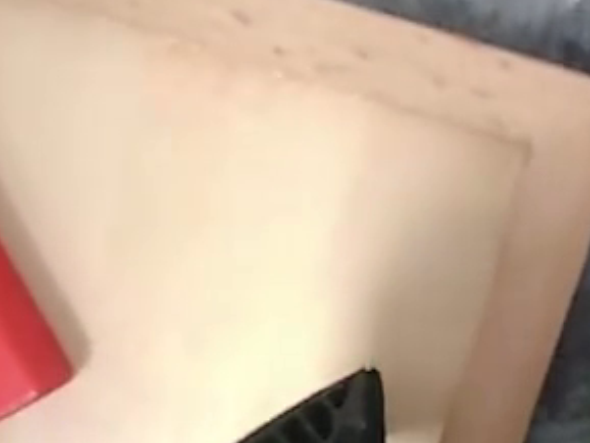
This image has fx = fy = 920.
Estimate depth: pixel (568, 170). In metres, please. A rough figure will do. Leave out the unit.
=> 0.10
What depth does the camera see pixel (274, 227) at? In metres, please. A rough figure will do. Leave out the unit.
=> 0.12
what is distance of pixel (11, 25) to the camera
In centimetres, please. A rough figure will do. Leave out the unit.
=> 13
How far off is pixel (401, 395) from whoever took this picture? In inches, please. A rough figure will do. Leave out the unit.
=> 5
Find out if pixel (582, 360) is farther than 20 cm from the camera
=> No
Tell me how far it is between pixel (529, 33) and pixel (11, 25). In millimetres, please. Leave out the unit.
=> 67
